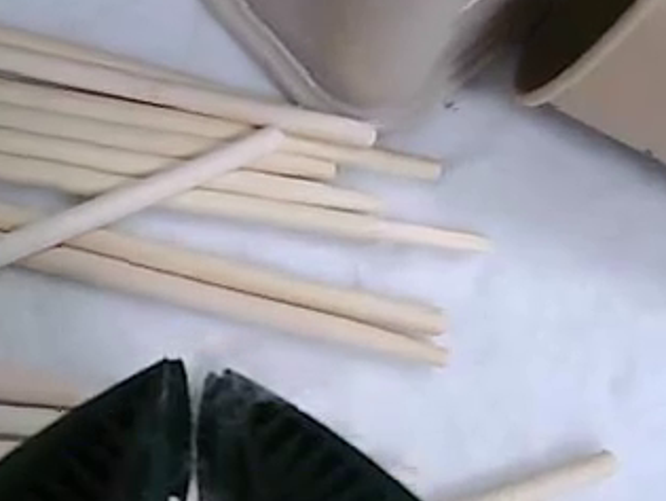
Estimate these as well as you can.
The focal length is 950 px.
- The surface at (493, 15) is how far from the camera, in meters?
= 0.199
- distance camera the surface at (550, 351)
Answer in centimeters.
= 20.7
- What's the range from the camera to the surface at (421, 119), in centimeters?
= 21.9
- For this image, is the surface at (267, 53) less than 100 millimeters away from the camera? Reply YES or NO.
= NO
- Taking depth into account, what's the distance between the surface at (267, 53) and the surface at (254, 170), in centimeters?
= 2.7
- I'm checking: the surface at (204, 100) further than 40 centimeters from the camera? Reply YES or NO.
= NO
